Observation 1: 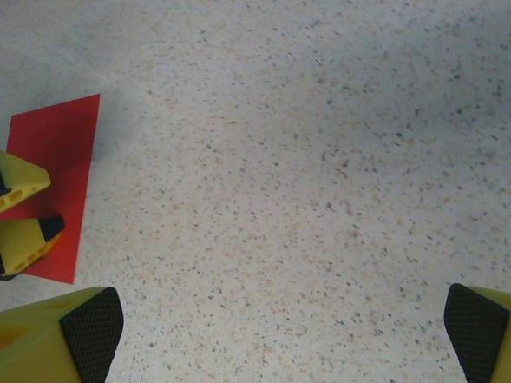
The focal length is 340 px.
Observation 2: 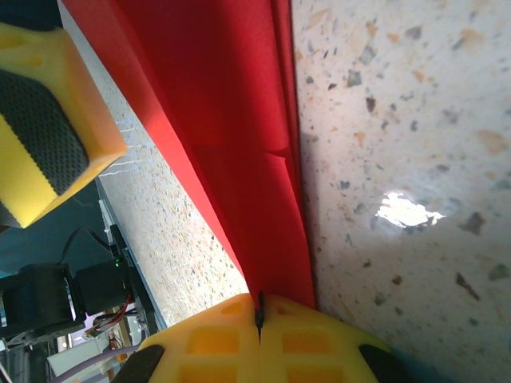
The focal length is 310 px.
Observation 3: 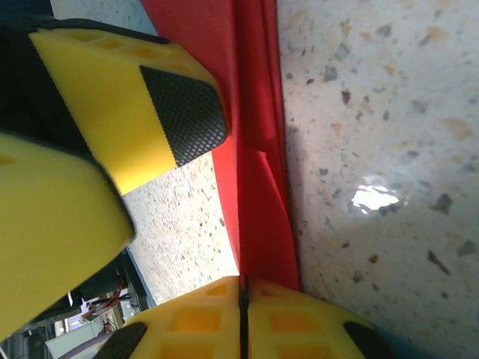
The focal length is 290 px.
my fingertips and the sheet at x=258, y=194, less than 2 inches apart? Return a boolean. true
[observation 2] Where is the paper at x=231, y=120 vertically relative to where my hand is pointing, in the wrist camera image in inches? In the end effector frame, the vertical misalignment between the approach axis and the paper at x=231, y=120 is 2.2 inches up.
